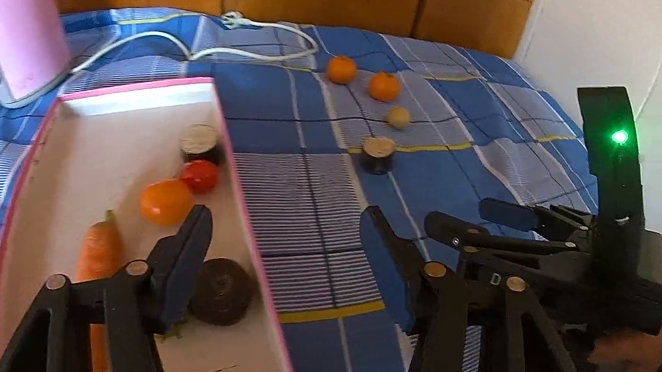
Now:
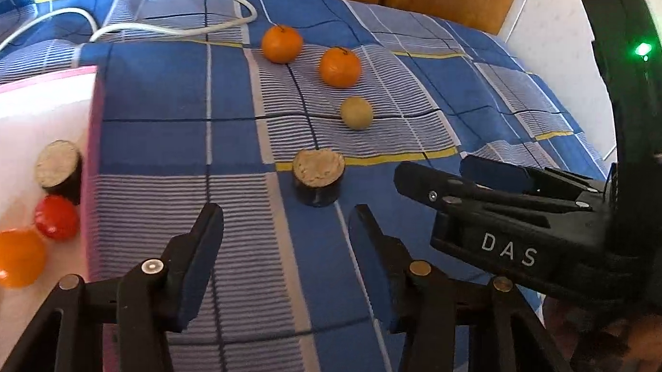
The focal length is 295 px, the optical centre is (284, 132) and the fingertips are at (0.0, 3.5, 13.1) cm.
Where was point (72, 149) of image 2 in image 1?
[212, 130]
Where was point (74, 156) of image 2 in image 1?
[215, 135]
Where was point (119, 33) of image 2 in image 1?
[212, 55]
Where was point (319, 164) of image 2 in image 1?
[380, 144]
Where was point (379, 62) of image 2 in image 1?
[412, 83]
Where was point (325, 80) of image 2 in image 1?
[374, 96]
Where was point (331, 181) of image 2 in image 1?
[387, 154]
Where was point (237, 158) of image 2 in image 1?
[321, 144]
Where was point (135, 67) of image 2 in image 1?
[235, 82]
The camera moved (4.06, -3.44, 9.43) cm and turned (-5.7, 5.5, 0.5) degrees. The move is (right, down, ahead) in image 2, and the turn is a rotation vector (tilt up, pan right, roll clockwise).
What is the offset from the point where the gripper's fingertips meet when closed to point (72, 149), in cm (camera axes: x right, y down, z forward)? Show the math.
Match in image 1: (212, 130)
Lens distortion: too large to triangulate
Depth by eye ~ 14.0 cm
Right of the camera ~ -12.5 cm
Down from the camera ~ 1.0 cm
From the fingertips = (right, down, depth) - fingertips = (-12.5, 1.0, 14.0) - (0.0, 3.5, 13.1) = (-12.5, -2.5, 0.9) cm
Between the fingers? no
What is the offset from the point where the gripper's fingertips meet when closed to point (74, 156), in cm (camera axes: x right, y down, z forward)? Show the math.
Match in image 1: (215, 135)
Lens distortion: too large to triangulate
Depth by eye ~ 13.8 cm
Right of the camera ~ -12.1 cm
Down from the camera ~ 1.4 cm
From the fingertips = (right, down, depth) - fingertips = (-12.1, 1.4, 13.8) - (0.0, 3.5, 13.1) = (-12.1, -2.1, 0.7) cm
Between the fingers? no
